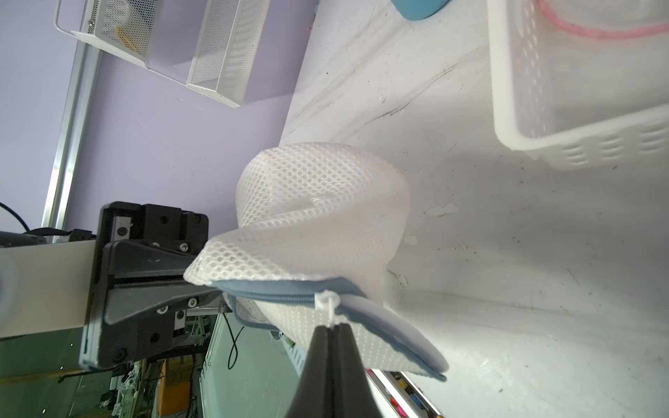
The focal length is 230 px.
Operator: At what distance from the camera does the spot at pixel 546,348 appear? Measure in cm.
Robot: 17.4 centimeters.
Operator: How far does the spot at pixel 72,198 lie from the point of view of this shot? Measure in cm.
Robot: 49.2 centimeters.
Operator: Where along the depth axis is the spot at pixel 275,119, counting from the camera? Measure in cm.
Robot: 67.7 centimeters.
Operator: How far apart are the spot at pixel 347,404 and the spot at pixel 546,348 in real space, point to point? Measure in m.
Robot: 0.201 meters.
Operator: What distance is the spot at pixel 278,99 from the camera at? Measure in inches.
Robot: 26.2 inches.
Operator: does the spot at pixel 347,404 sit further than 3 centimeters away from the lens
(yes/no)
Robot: Yes.
